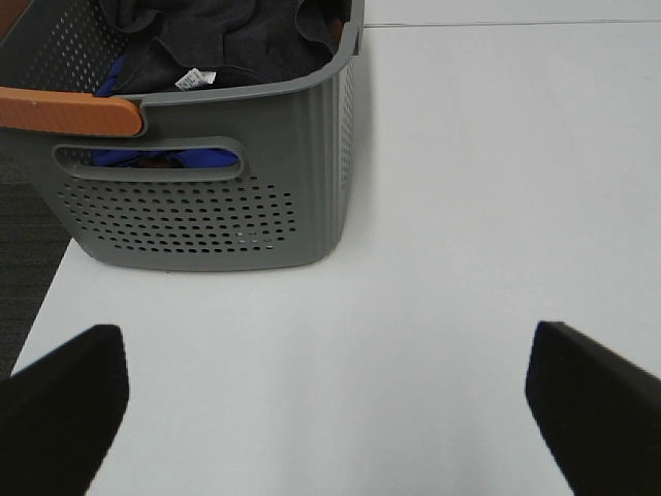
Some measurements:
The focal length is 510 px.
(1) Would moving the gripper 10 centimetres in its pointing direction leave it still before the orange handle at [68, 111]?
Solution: Yes
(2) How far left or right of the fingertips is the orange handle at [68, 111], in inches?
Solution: 5.7 inches to the left
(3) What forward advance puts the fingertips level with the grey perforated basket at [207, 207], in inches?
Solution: 9.6 inches
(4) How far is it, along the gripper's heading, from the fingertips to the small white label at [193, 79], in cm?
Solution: 38.3 centimetres
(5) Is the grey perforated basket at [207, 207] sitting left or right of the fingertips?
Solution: Left
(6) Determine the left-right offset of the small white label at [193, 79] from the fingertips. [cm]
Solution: 11.7 centimetres to the left
